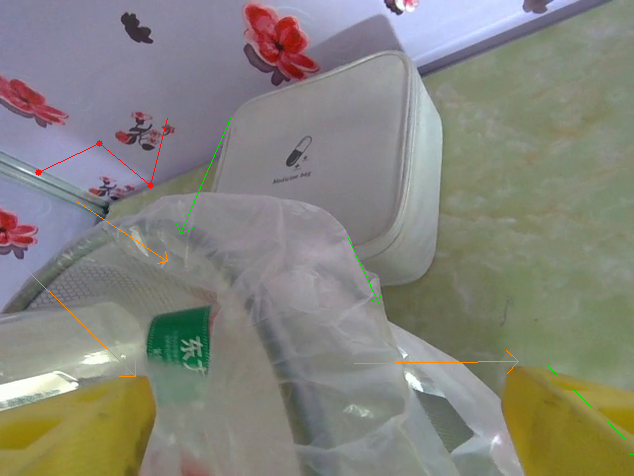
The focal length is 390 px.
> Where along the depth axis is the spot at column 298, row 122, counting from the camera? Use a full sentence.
Along the camera's viewing axis, the spot at column 298, row 122 is 43.4 cm out.
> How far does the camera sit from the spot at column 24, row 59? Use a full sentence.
The spot at column 24, row 59 has a depth from the camera of 52.4 cm.
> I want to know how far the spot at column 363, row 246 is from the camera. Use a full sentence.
Seen from the camera, the spot at column 363, row 246 lies at a depth of 32.6 cm.
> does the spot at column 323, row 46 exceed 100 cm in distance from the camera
nope
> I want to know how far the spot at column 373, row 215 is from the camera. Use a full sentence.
In this image, the depth of the spot at column 373, row 215 is roughly 33.1 cm.
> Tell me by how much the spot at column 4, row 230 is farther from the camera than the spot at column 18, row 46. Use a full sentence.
The distance from the camera to the spot at column 4, row 230 minus the distance to the spot at column 18, row 46 comes out to 22.0 cm.
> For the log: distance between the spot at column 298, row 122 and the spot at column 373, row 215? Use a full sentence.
Going straight from the spot at column 298, row 122 to the spot at column 373, row 215 covers 16.7 cm.
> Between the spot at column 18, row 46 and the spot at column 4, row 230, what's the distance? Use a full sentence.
distance from the spot at column 18, row 46 to the spot at column 4, row 230 is roughly 38.2 cm
